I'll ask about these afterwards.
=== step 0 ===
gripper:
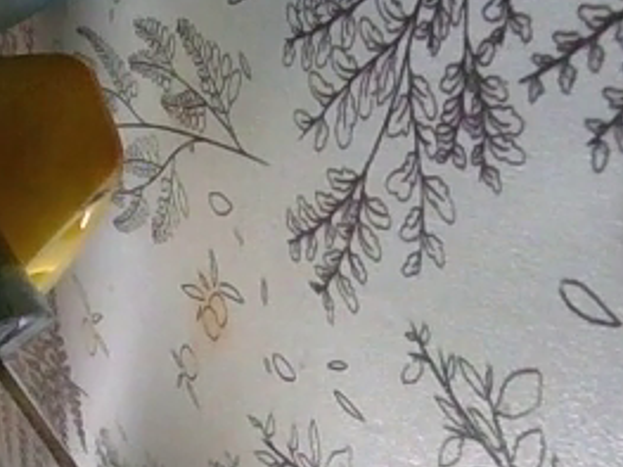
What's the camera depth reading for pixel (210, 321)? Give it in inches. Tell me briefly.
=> Estimated at 5.2 inches.
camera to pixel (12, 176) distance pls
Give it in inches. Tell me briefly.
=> Close to 4.1 inches.
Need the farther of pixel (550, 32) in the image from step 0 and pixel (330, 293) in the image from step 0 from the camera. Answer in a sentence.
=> Pixel (330, 293) in the image from step 0 is further.
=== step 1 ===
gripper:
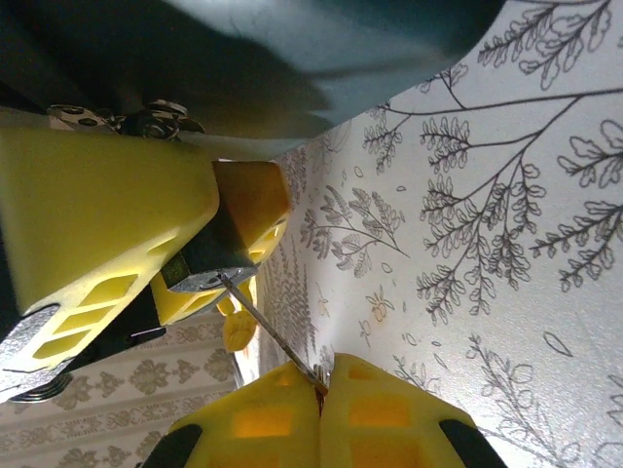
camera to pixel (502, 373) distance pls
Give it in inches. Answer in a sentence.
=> I'd estimate 3.2 inches.
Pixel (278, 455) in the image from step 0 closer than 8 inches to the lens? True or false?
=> true
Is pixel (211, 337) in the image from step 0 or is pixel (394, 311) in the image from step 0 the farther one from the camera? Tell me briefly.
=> Pixel (211, 337) in the image from step 0, by depth.
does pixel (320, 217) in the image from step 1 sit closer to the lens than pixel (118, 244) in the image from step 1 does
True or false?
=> false
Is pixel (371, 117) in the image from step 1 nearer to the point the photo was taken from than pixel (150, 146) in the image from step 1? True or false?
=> false
